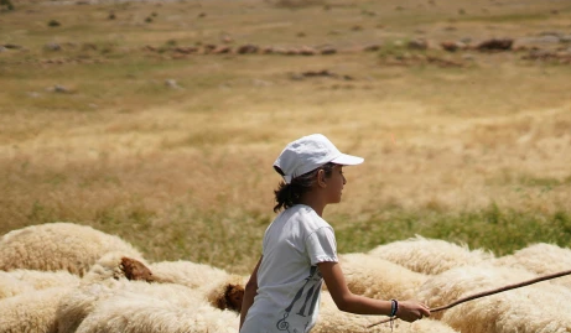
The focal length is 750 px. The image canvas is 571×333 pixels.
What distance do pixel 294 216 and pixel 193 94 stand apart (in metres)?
25.5

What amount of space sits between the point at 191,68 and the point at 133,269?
94.8 feet

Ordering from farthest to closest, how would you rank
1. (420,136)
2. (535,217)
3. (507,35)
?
1. (507,35)
2. (420,136)
3. (535,217)

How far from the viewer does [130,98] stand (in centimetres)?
2686

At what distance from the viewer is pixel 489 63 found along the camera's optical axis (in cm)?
3958

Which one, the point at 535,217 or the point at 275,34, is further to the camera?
the point at 275,34

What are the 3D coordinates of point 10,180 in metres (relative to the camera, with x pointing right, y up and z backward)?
(-5.21, -0.27, -14.87)

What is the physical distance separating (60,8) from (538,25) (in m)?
35.9

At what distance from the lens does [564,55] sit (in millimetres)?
40000

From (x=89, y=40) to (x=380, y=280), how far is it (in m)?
25.0

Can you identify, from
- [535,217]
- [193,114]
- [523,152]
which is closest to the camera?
[535,217]

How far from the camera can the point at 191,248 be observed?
10.7 meters

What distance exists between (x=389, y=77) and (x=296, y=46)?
11.3 m

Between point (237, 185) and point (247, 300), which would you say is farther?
point (237, 185)

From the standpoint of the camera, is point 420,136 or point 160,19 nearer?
point 420,136

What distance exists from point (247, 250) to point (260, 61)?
101 ft

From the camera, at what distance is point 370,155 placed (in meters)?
19.5

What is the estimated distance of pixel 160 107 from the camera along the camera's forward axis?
2659 centimetres

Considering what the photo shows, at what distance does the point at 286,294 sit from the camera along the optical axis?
4.24 meters

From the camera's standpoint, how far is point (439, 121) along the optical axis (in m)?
24.3

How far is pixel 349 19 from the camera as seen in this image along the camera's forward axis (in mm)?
61394

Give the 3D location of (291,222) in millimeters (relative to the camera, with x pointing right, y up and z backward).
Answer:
(37, -317, -4271)

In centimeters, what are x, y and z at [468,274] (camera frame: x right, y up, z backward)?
(153, -90, -616)
